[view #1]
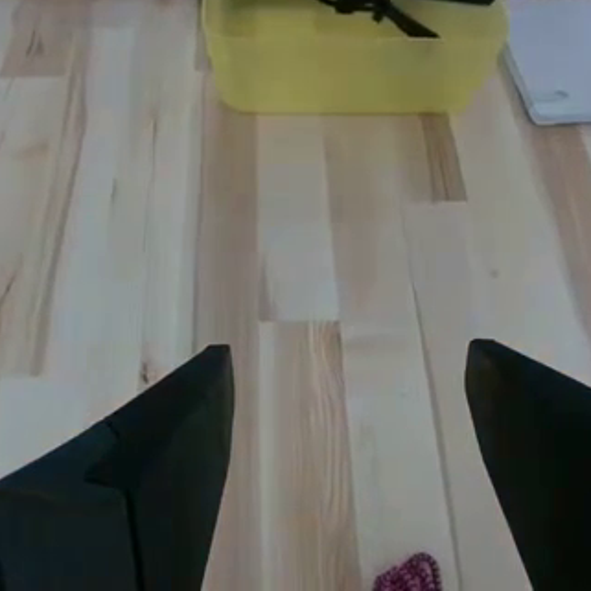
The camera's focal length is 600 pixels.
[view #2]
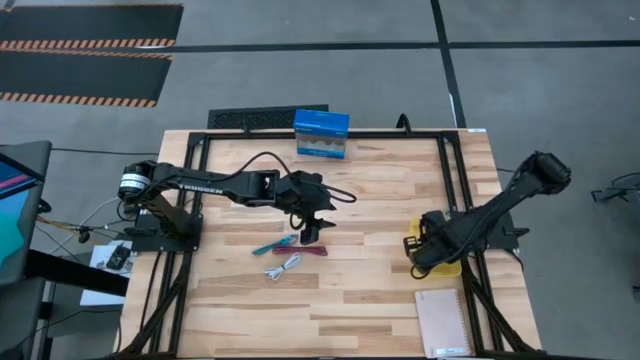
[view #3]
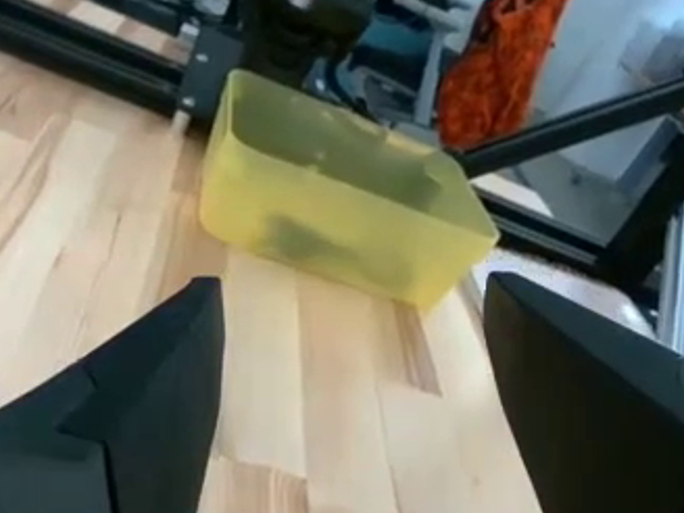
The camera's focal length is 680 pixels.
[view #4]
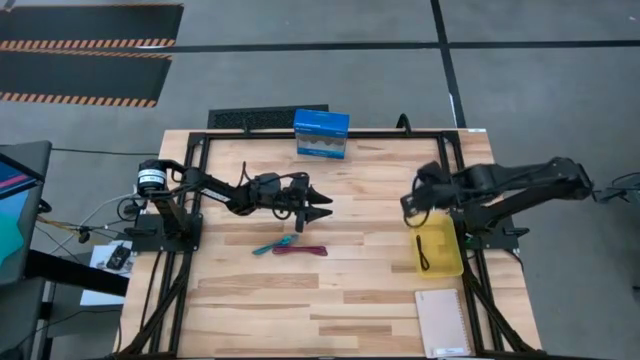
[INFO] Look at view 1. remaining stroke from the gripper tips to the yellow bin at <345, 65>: 28.6 cm
